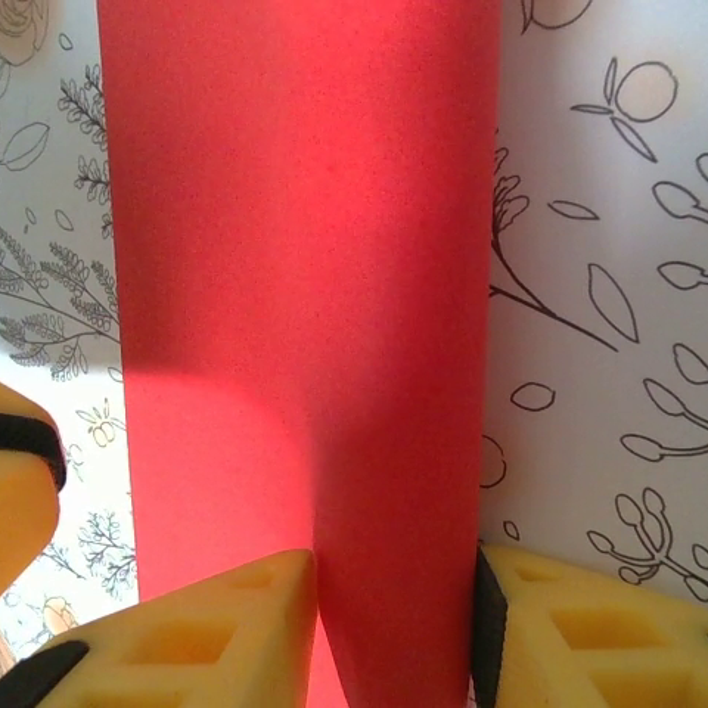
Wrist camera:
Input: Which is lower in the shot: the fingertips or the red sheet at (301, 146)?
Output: the fingertips
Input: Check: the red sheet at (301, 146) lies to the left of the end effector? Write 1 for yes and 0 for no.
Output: 1
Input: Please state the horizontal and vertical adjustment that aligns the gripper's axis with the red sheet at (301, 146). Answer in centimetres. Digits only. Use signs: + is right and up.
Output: (-1.4, 6.3)
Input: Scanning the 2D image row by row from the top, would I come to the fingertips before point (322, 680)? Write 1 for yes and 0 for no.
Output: 1
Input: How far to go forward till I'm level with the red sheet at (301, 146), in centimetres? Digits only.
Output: 2.2
